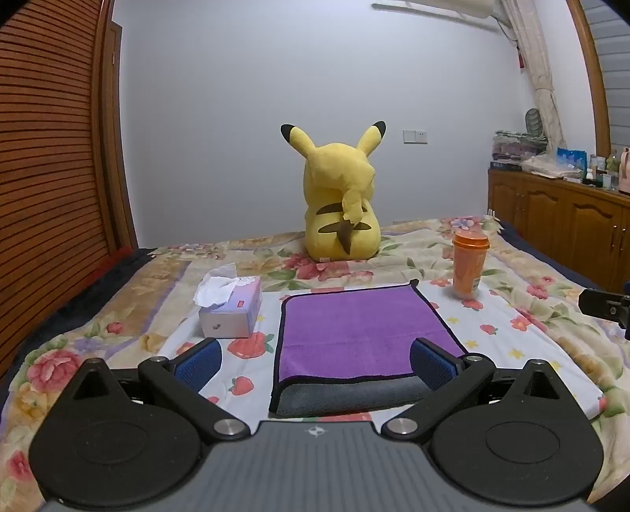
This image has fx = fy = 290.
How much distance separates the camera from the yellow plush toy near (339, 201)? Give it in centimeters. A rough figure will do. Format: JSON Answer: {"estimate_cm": 84}
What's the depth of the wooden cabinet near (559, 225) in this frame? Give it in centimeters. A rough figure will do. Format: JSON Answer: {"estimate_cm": 118}
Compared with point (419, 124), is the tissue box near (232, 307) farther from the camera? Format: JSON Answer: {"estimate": false}
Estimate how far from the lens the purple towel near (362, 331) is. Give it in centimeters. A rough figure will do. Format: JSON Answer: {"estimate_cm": 50}
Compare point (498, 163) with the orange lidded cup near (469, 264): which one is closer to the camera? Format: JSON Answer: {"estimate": "orange lidded cup near (469, 264)"}
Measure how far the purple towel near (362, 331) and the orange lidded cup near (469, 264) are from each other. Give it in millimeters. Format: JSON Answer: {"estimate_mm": 266}
